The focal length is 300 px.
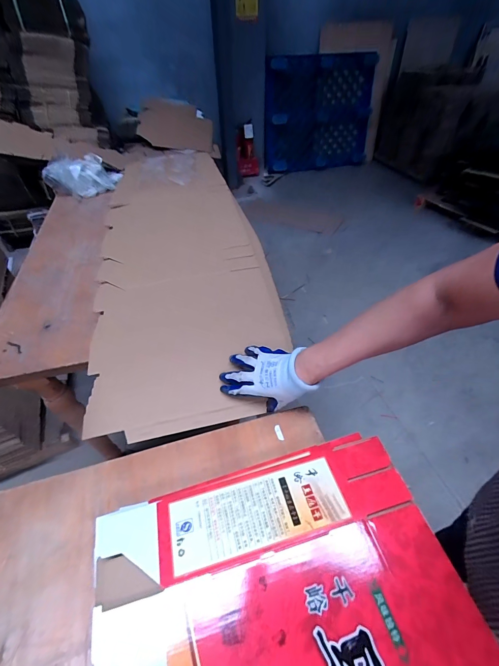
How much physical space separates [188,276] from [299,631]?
665mm

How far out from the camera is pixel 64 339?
682 millimetres

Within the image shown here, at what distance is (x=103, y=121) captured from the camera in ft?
6.620

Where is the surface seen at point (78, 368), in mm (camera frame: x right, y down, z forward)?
(-370, 76, 651)

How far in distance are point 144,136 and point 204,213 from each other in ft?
5.999

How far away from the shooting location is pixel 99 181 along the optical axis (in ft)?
3.904

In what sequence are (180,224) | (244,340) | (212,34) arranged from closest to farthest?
(244,340) → (180,224) → (212,34)

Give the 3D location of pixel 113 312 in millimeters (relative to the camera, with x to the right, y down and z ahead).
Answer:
(-319, -47, 708)

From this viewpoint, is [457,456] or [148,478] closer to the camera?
[148,478]

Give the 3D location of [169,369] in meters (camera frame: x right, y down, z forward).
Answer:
(-0.169, 0.077, 0.636)

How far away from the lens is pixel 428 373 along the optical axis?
1.522m

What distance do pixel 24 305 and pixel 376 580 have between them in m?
0.900

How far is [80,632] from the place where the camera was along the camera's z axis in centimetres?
36.5

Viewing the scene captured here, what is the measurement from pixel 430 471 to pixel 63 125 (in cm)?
265.3

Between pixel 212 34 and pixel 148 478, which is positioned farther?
pixel 212 34

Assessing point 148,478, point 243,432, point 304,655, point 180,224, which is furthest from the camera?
point 180,224

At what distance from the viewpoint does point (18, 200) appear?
1977mm

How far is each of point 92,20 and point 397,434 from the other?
292.1 cm

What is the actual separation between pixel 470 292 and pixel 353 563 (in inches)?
13.97

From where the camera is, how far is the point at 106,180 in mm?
1211

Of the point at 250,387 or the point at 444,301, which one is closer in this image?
the point at 444,301

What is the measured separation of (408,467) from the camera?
3.983 feet

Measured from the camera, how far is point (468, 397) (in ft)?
4.791
